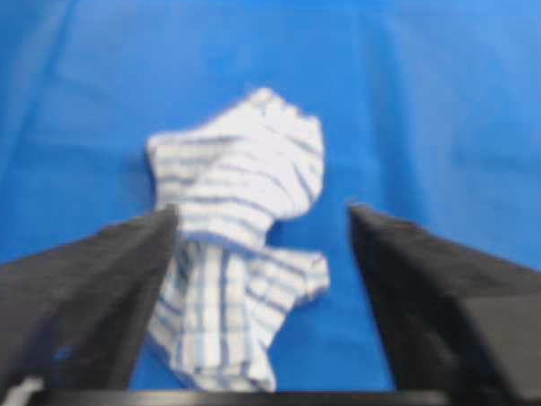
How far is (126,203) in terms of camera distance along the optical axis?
0.43 metres

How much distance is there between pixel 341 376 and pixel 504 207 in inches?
7.80

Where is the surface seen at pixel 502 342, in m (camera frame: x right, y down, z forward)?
(0.036, 0.022, 0.088)

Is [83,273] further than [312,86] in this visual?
No

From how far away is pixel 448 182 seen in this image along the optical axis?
0.47 meters

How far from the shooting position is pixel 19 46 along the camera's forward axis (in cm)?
53.0

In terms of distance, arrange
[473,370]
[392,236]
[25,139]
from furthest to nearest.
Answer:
[25,139] > [392,236] > [473,370]

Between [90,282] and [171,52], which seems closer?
[90,282]

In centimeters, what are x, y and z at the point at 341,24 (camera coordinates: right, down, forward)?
(7.1, -18.0, 57.4)

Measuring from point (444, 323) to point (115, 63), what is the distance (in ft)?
1.57

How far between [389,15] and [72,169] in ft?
1.15

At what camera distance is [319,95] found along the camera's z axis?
516mm

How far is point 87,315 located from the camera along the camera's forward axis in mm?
106

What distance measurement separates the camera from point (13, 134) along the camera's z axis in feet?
1.53

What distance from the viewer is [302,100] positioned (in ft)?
1.67

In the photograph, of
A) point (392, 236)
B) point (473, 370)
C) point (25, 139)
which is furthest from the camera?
point (25, 139)

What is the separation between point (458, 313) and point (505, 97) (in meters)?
0.49

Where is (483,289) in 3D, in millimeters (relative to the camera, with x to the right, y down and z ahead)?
(35, 14, 95)

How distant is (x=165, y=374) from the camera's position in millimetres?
348

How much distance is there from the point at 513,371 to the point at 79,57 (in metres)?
0.51

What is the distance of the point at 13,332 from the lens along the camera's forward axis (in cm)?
8.9

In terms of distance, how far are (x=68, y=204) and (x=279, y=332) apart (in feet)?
0.61
